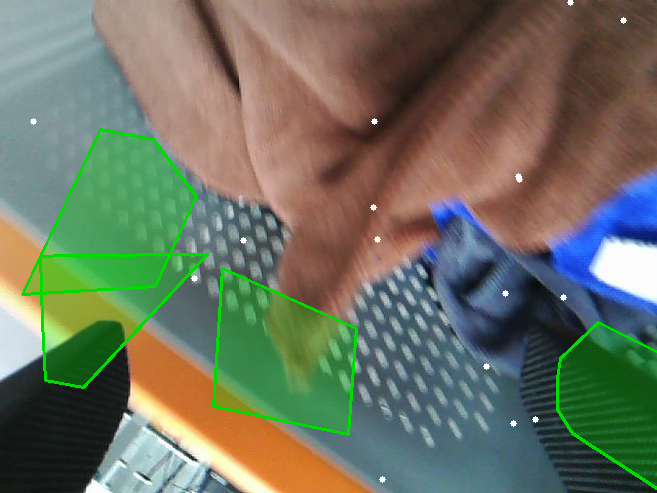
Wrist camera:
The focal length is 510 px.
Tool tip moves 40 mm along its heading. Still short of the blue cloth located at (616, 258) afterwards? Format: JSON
{"value": true}

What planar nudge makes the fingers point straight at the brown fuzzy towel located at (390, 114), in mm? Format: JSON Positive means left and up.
{"left_mm": -22, "up_mm": 47}

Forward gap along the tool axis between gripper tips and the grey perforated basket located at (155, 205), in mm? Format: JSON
{"value_mm": 136}

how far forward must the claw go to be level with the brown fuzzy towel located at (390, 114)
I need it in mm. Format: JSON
{"value_mm": 69}

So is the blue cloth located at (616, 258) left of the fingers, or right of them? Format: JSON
{"value": "right"}

